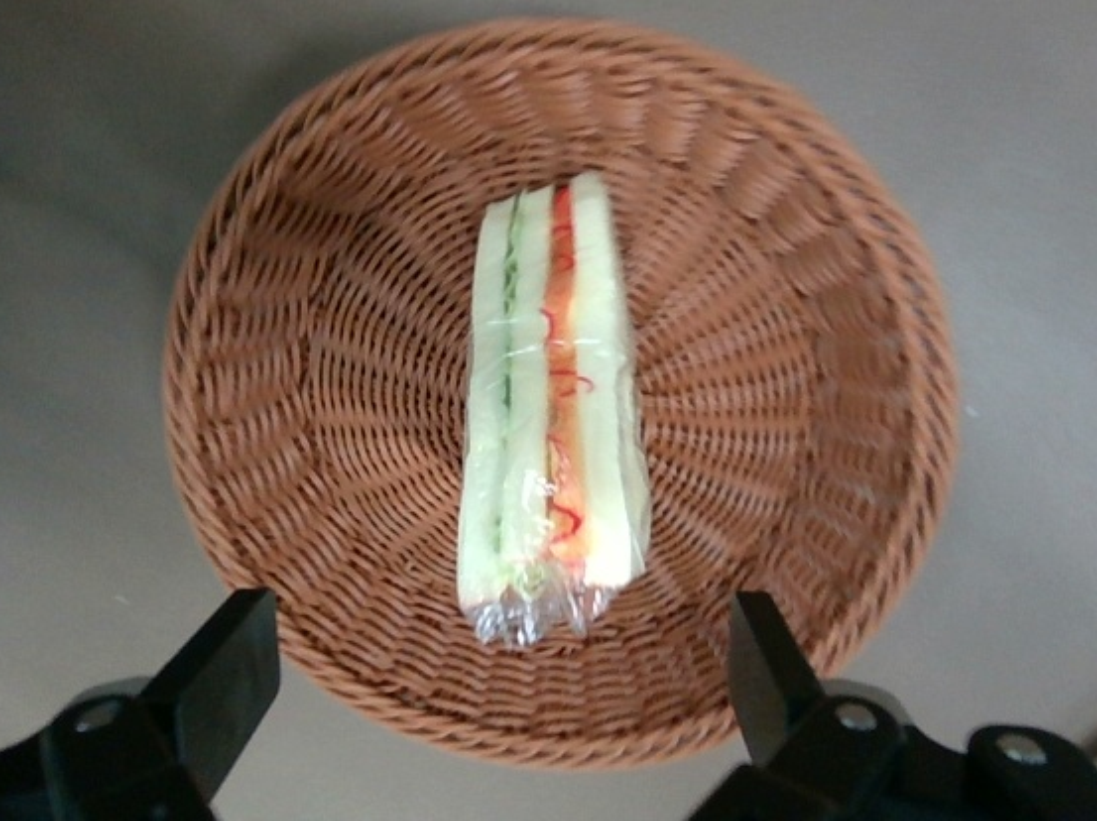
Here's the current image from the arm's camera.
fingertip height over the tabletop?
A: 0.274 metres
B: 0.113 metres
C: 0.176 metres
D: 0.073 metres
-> C
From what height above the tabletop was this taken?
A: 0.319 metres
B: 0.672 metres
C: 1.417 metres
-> A
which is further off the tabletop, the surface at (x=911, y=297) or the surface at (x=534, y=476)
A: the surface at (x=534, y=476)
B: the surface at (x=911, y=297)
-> A
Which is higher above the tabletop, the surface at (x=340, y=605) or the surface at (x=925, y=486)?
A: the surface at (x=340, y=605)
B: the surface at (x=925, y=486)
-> B
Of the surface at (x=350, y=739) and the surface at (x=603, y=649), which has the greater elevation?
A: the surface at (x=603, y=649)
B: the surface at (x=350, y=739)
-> A
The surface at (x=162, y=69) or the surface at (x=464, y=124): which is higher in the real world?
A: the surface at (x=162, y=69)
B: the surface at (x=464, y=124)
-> B
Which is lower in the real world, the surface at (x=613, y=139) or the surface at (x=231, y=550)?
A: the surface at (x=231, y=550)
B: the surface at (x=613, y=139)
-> B
